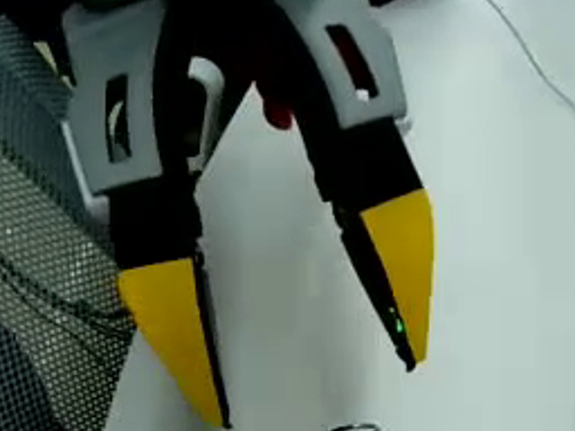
Q: How much distance separates the camera from the spot at 364,88? A rough figure will do.
A: 13 cm
Q: For this image, is the camera closer to the spot at 50,344 or not, when compared with the spot at 335,236?
A: Yes
Q: Find the distance between the spot at 84,270 and the camera. A rough figure will do.
A: 23 cm
Q: If I'm looking through this camera, how far away is the spot at 286,427? A rough figure will do.
A: 19 cm
Q: Camera-wise, the spot at 23,149 or the spot at 304,32, which is closer?
A: The spot at 304,32
Q: What's the as-the-crow-flies distance from the spot at 50,344 to the spot at 84,270? A rough figure will do.
A: 4 cm
Q: Compute the norm of the vector from the spot at 286,427 to the spot at 335,236. A rough figure will do.
A: 10 cm
